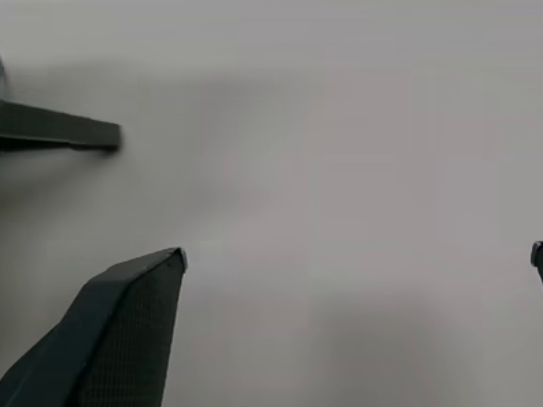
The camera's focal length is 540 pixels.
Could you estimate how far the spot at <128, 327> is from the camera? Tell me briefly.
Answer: Looks like 75 mm.
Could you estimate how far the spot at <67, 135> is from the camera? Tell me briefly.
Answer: Looks like 196 mm.
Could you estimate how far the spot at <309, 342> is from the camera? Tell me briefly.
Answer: Looks like 167 mm.
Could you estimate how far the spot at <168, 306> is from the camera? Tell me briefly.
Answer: Looks like 95 mm.
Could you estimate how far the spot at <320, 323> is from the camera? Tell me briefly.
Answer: Looks like 172 mm.
